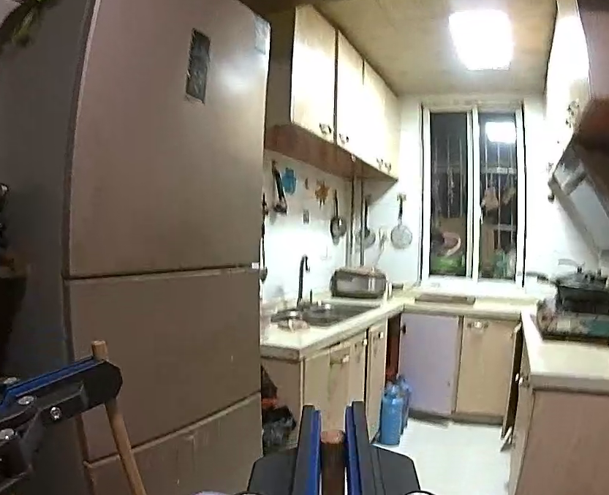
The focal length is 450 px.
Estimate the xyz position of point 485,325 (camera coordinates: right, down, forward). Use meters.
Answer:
(1.118, 0.470, 2.605)

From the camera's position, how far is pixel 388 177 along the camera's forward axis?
3116 mm

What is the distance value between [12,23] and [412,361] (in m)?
2.77

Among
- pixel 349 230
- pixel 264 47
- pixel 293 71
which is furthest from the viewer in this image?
pixel 349 230

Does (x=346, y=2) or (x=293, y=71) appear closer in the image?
(x=293, y=71)

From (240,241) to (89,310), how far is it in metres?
0.46

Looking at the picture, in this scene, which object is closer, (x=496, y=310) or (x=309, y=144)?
(x=309, y=144)

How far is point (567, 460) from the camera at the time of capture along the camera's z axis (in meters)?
1.14

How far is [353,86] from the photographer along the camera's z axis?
239.5cm

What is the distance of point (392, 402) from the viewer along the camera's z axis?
246.3 cm

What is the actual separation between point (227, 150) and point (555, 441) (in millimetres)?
1287

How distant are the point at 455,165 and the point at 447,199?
0.27 meters

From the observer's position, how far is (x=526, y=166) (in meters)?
2.99

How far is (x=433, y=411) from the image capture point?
276.8cm

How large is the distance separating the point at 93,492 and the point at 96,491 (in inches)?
0.40

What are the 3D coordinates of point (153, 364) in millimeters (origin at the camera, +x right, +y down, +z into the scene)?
(-311, 232, 861)

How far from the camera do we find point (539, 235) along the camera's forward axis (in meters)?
2.91

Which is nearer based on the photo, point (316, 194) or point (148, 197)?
point (148, 197)

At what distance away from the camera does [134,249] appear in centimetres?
82.7

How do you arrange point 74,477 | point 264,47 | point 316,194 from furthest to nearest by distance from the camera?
1. point 316,194
2. point 264,47
3. point 74,477

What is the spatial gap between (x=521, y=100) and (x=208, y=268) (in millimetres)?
2899

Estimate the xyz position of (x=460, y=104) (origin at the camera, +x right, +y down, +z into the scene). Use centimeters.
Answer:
(116.5, -111.2, 318.1)

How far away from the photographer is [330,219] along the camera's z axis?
3110mm
